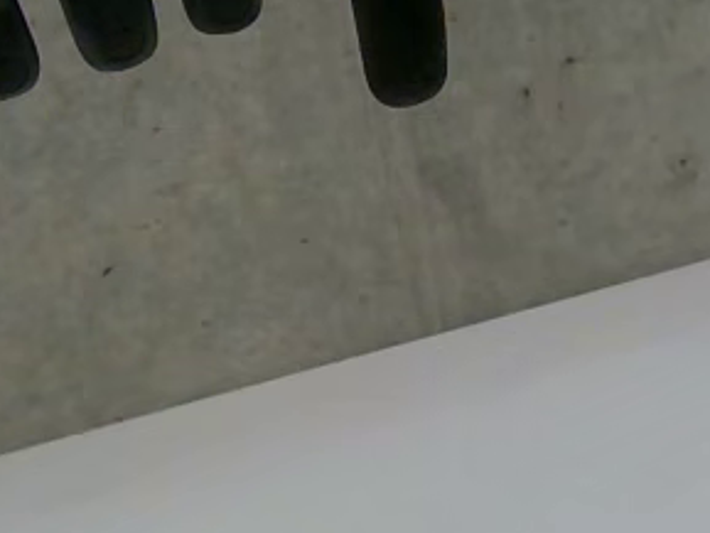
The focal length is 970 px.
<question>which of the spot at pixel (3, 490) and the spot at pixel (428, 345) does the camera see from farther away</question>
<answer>the spot at pixel (428, 345)</answer>
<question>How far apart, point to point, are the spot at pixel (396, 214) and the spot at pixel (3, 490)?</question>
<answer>30.5 centimeters</answer>
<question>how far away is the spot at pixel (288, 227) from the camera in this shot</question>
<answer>65.4 centimeters</answer>
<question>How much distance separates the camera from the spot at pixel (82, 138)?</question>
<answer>62.1 centimeters</answer>
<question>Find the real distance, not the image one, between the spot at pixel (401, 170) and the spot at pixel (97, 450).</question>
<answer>27.1 centimeters</answer>
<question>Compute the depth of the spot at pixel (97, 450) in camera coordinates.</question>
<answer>58.5 centimeters</answer>
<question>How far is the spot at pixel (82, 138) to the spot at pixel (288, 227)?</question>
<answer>14.2 centimeters</answer>
